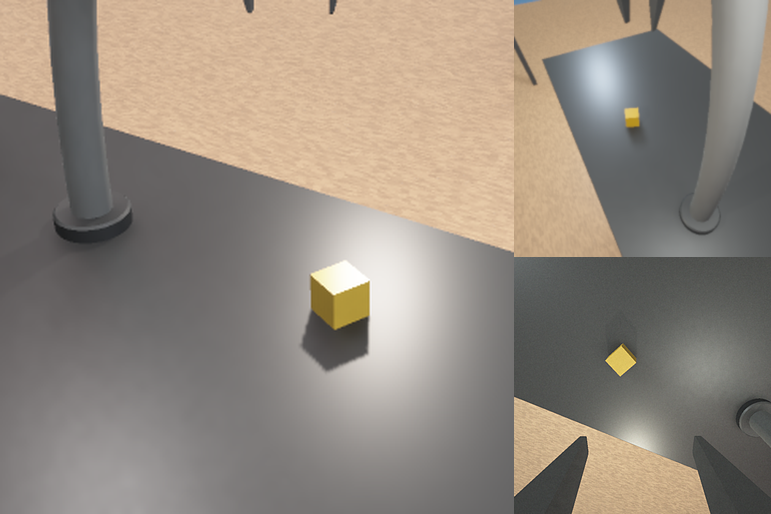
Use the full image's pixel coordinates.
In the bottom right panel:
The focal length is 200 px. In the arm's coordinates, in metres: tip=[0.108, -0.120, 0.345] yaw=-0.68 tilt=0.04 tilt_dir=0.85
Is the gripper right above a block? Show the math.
Block: at (621, 360)
Where the gripper would land: (639, 354)
Error right in the image: about -0.034 m
Error up in the image: about -0.003 m
Image right, in the arm's axes = (cos(yaw), sin(yaw)) = (cos(-0.68), sin(-0.68)) = (0.778, -0.629)
Image up, in the arm's axes = (-sin(yaw), cos(yaw)) = (0.629, 0.778)
Move = error right * image right + error up * image up = -0.034 * (0.778, -0.629) + (-0.003) * (0.629, 0.778) = (-0.028, 0.019) m
Goal = tip + move = (0.108, -0.120) + (-0.028, 0.019) = (0.080, -0.101) m
Distance to move = sqrt((-0.028)^2 + 0.019^2) = 0.034 m
Lined up (within 0.02 m)? 0.034 >= 0.02, so no
